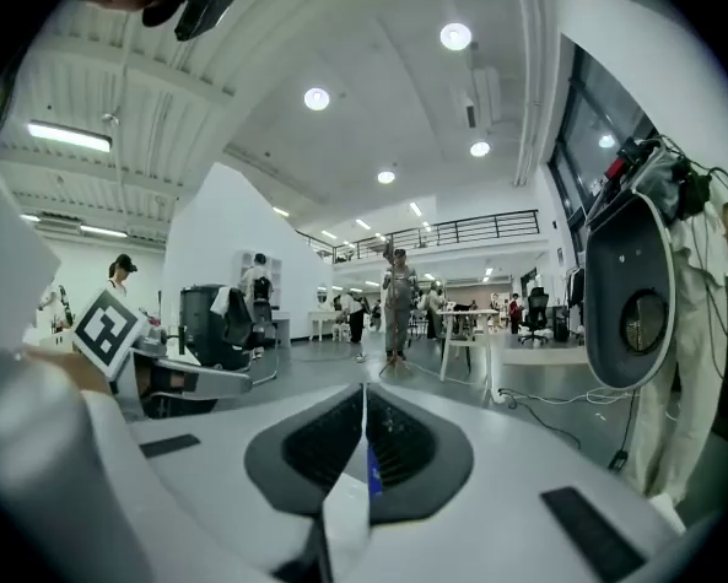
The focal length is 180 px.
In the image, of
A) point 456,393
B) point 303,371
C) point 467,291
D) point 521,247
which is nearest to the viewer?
point 456,393

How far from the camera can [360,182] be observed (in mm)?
6609

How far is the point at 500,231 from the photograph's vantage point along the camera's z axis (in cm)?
502.0

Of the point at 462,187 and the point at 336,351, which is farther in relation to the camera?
the point at 462,187

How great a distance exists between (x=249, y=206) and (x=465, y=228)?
633.5 centimetres

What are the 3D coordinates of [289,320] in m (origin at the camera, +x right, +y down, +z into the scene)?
(-1.623, 0.641, 3.835)

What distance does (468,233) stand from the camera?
5.632 m

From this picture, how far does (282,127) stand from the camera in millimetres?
4068

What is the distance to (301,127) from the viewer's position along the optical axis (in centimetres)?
417.6

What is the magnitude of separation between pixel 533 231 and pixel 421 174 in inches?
167.11

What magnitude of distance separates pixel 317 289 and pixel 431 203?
18.237 feet

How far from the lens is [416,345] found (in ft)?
13.098

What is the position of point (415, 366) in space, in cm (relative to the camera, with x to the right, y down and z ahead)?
(72.7, 105.9, 246.6)

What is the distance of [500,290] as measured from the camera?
6.439m

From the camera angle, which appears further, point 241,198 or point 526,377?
point 241,198

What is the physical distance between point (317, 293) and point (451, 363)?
3.976 m

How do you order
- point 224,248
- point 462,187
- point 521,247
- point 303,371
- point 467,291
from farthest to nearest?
point 467,291, point 462,187, point 521,247, point 224,248, point 303,371

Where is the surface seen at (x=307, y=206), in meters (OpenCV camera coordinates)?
(-2.678, -4.018, 8.139)

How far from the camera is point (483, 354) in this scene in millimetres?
2750

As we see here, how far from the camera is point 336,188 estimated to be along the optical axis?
22.858 feet

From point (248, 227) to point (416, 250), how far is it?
5187 millimetres

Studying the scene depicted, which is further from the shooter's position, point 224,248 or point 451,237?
point 451,237

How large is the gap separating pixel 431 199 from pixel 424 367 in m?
6.632
